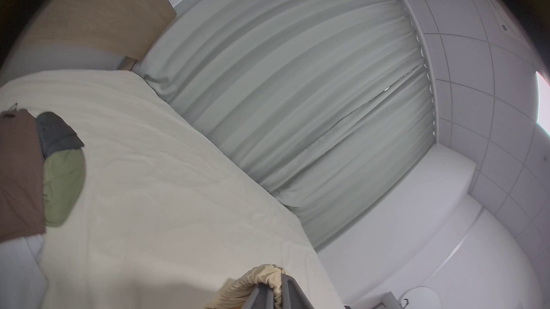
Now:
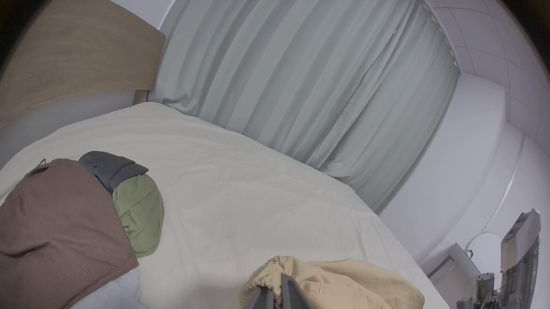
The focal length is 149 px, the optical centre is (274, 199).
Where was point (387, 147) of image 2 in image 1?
[342, 190]
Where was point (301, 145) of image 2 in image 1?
[261, 165]
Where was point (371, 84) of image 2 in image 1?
[344, 129]
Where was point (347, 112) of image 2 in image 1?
[312, 147]
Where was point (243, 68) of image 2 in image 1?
[230, 74]
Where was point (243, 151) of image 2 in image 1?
[194, 153]
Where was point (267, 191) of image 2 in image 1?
[194, 201]
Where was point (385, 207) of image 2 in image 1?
[327, 244]
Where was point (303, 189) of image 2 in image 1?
[239, 208]
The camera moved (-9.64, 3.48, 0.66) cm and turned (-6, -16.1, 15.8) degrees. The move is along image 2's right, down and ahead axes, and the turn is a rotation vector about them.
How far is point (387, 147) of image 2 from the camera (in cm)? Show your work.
In image 1: (342, 190)
Lens distortion: too large to triangulate
Depth by eye: about 127.4 cm
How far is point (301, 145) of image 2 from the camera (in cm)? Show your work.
In image 1: (261, 165)
Lens distortion: small
Corrected for the turn = (261, 165) rotated by (6, 16.1, -15.8) degrees = (292, 147)
Parallax in x = 292 - 301 = -9 px, too small to triangulate
Depth by eye: about 121.4 cm
